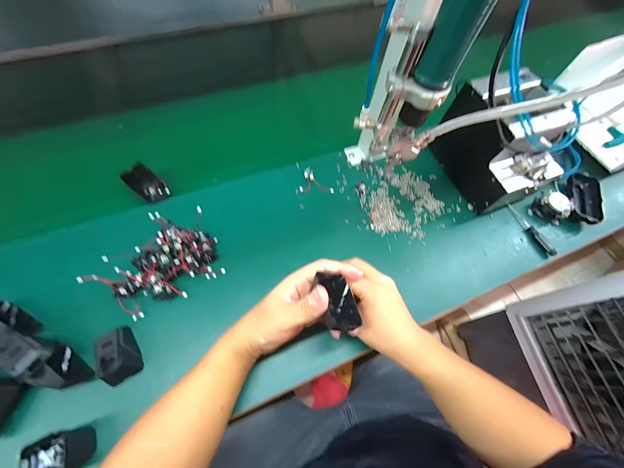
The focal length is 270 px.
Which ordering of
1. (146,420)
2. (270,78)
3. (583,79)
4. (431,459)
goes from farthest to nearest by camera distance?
(270,78) > (583,79) > (431,459) > (146,420)

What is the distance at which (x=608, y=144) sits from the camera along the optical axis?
0.561 metres

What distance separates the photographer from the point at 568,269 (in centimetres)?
124.9

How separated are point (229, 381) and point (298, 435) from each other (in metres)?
0.238

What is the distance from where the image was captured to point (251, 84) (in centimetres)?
95.1

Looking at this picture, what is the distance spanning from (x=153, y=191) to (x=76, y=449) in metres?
0.358

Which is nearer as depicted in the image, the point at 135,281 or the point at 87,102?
the point at 135,281

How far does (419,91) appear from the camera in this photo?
0.767 ft

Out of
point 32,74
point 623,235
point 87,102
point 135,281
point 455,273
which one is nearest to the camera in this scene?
point 135,281

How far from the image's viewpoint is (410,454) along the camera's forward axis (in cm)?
34.5

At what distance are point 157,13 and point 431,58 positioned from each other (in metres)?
1.062

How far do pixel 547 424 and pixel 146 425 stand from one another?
442 millimetres

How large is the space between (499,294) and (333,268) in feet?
3.975

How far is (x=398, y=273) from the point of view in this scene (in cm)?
45.5

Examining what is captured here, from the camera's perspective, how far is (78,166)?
734 mm

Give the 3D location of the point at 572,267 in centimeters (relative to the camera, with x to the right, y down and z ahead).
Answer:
(119.9, 15.4, 125.5)

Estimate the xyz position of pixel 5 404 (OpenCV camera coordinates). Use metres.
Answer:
(-0.364, 0.202, 0.324)

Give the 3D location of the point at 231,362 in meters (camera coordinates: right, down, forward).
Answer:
(-0.091, 0.145, 0.307)

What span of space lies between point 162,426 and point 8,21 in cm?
192.4

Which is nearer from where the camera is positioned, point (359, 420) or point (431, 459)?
point (431, 459)

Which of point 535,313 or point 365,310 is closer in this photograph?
point 365,310

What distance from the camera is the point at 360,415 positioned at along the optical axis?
18.38 inches

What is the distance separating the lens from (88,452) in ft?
1.032
